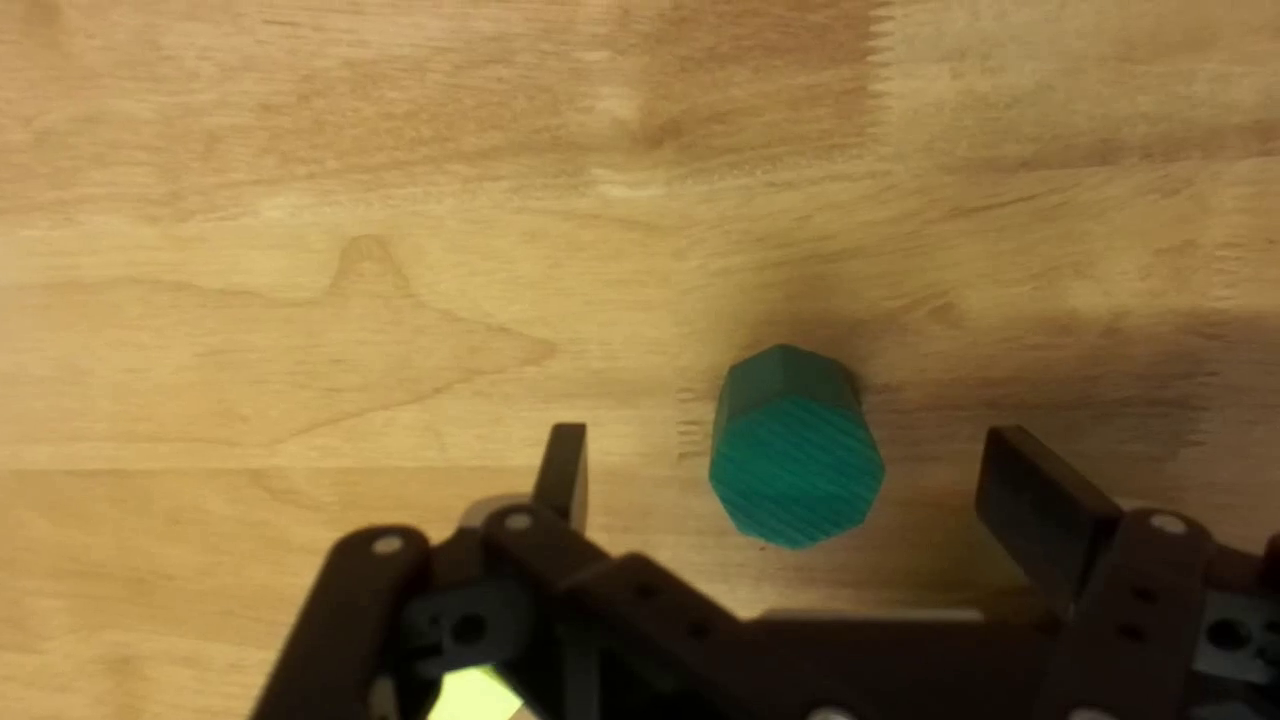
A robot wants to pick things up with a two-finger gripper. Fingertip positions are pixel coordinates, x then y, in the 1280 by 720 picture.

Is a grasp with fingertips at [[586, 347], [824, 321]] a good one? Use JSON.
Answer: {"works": false, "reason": "slips"}

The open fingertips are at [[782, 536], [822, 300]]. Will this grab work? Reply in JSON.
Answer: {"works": true}

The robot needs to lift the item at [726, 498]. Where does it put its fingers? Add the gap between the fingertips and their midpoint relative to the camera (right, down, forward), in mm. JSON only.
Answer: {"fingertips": [[675, 435], [912, 411]], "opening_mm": 61, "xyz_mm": [39, 16, 193]}

